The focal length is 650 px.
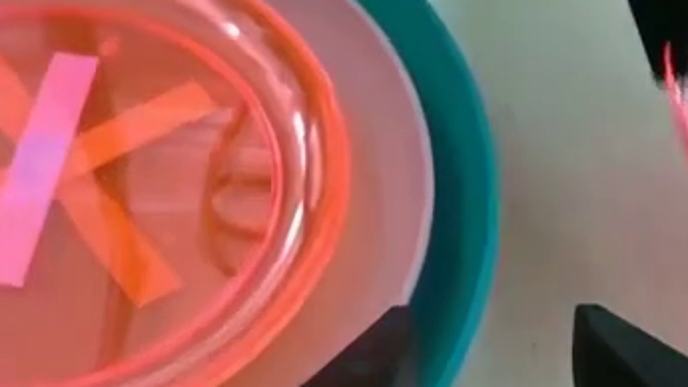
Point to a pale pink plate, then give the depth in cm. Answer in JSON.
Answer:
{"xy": [389, 118], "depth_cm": 17.0}

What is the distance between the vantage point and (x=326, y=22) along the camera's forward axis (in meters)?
0.186

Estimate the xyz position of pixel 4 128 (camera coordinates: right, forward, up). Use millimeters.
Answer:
(-87, 183, 16)

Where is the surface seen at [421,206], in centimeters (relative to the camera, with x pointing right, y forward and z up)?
(1.9, 15.4, -0.3)

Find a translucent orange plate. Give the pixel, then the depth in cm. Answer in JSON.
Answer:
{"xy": [54, 180], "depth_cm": 17.9}

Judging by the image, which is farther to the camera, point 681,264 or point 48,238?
point 681,264

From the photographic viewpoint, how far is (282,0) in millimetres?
191

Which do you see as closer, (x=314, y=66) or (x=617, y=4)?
(x=314, y=66)

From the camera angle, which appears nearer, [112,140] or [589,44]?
[112,140]

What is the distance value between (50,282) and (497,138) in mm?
152

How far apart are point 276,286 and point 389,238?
0.096 feet

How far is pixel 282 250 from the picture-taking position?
0.163 metres

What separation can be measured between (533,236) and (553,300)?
0.024 metres

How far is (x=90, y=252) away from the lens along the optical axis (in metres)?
0.172

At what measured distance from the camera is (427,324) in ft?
0.461

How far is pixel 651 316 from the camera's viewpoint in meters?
0.199

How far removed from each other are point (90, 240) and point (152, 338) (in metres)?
0.033

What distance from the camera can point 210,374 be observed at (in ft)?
0.463

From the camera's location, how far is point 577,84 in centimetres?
26.1
